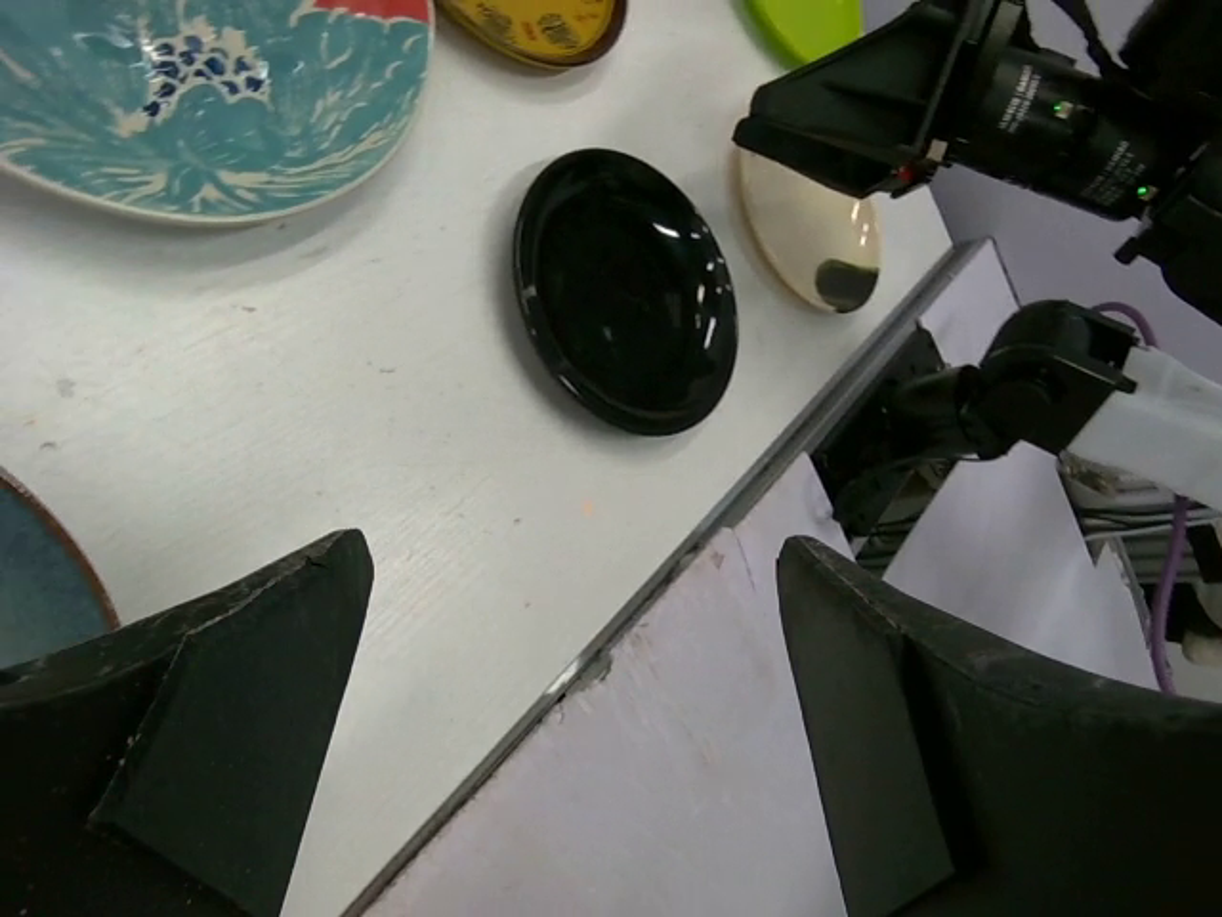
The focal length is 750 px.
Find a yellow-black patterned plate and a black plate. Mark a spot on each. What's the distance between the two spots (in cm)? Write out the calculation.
Yellow-black patterned plate: pixel (545, 33), depth ≈ 38.8 cm
Black plate: pixel (625, 297), depth ≈ 39.7 cm
Offset in the image plane ≈ 14.3 cm
Depth offset = 39.7 − 38.8 = 0.9 cm
Total distance = √(offset in the image plane² + depth offset²) = √(14.3² + 0.9²) = 14.3 cm
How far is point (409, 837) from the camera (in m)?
0.289
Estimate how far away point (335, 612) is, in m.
0.132
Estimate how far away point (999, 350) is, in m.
0.452
